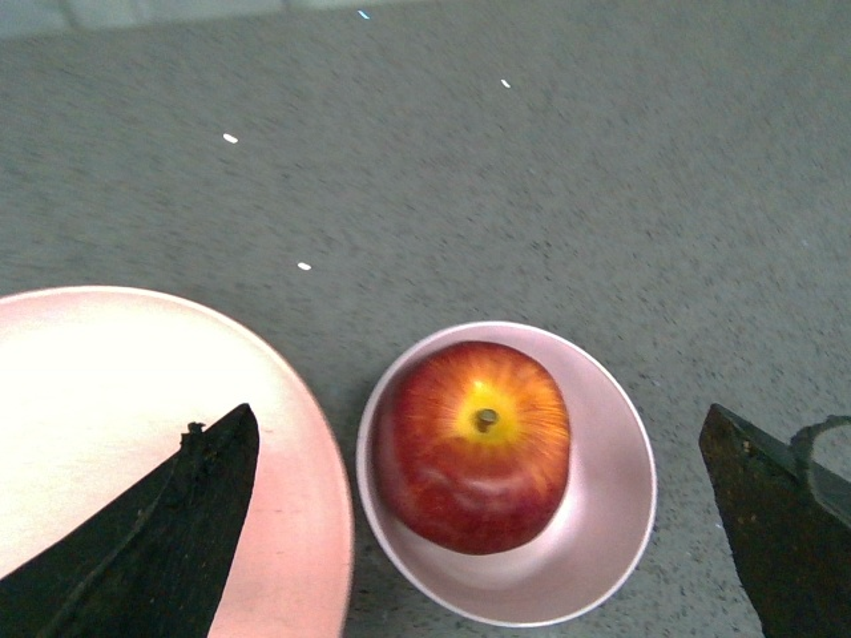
need width of the apple
Report lengths in mm. Answer: 70 millimetres
How far is it from the plate at pixel x=107, y=399 over to the apple at pixel x=472, y=447 in mm? Answer: 169 millimetres
How far into the scene is the apple, counting from the camera in mm? Answer: 182 millimetres
